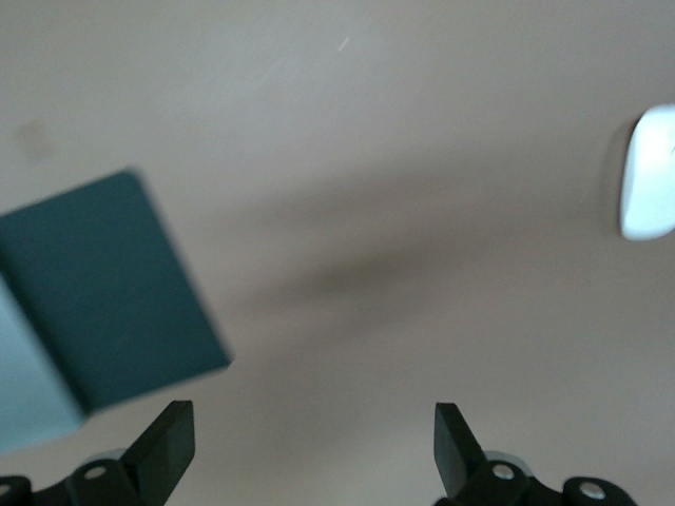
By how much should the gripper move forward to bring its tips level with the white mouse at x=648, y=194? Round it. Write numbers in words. twenty-two centimetres
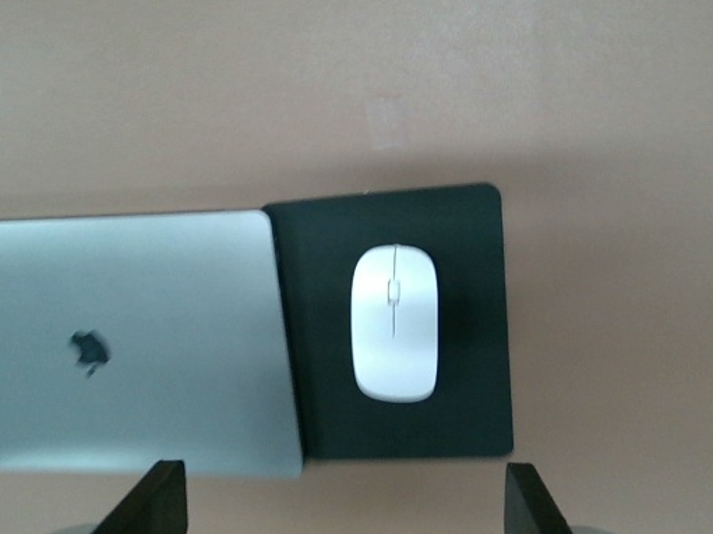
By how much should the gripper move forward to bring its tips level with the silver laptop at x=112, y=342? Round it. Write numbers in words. twenty-three centimetres
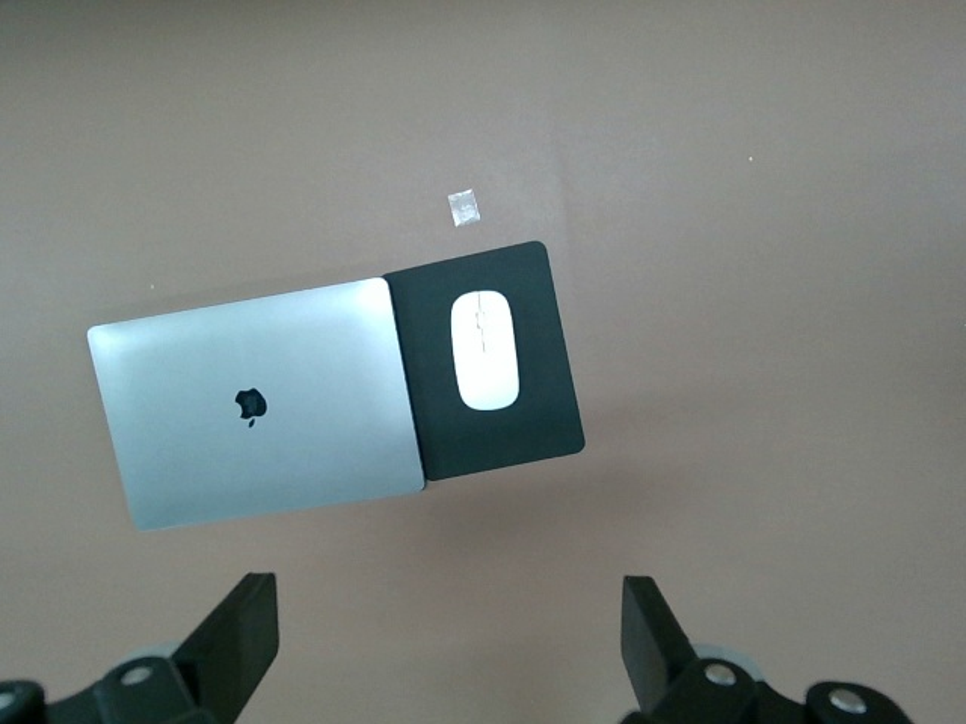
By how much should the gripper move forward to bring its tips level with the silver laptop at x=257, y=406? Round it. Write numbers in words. forty centimetres
